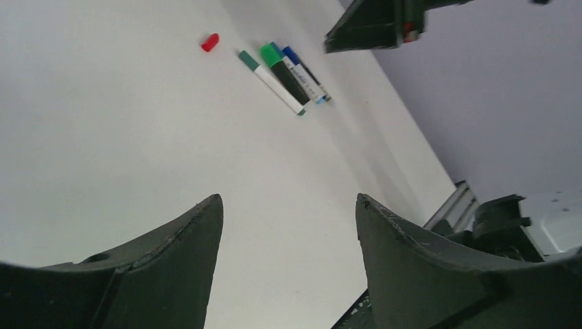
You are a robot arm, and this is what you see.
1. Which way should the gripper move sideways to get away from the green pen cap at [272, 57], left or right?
right
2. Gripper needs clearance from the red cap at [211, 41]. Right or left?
right
